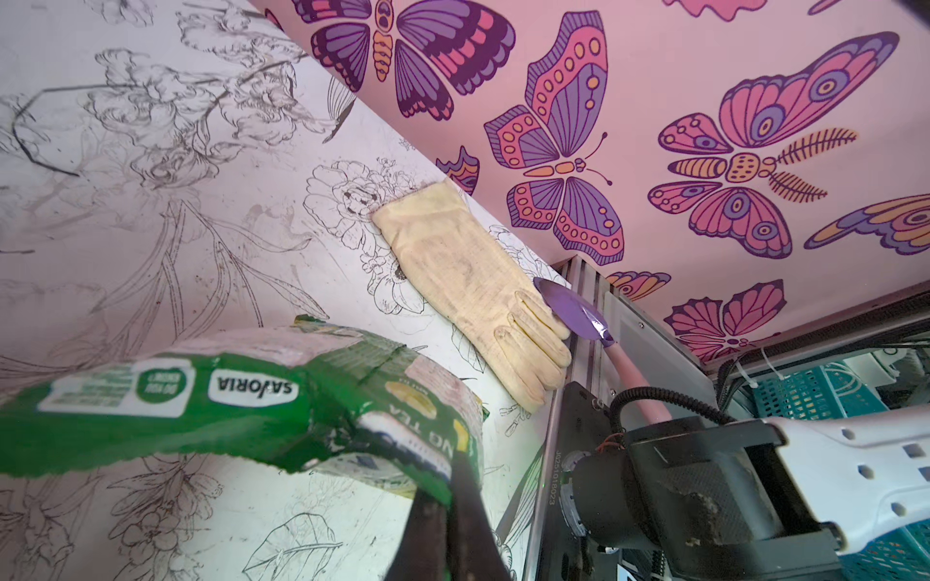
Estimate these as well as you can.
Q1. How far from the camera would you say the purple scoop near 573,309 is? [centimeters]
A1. 39.3 cm

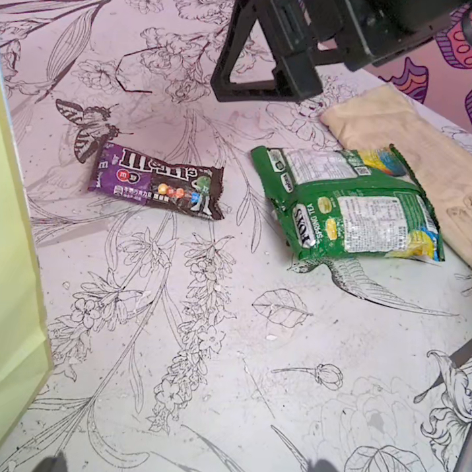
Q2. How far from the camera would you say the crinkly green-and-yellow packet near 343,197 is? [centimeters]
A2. 39.8 cm

